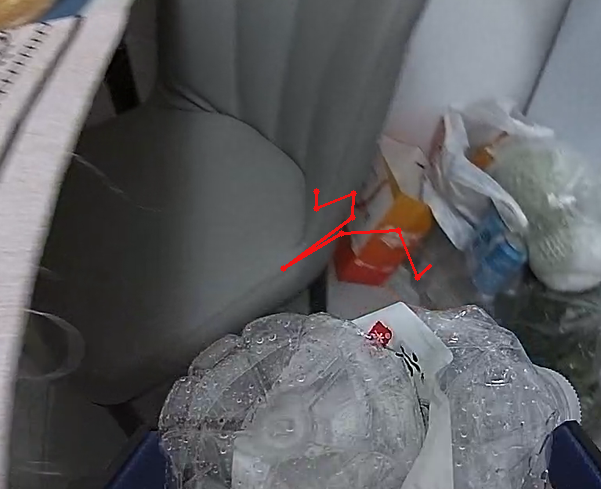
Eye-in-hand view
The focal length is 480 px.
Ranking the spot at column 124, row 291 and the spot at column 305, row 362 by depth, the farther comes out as the spot at column 124, row 291.
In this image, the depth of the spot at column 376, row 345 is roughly one hundred eleven millimetres.
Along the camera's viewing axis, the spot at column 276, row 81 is six hundred sixty-one millimetres out.
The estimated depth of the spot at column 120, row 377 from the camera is four hundred sixty millimetres.
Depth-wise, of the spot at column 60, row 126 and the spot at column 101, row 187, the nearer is the spot at column 60, row 126.
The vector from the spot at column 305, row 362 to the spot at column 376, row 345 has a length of seventeen millimetres.
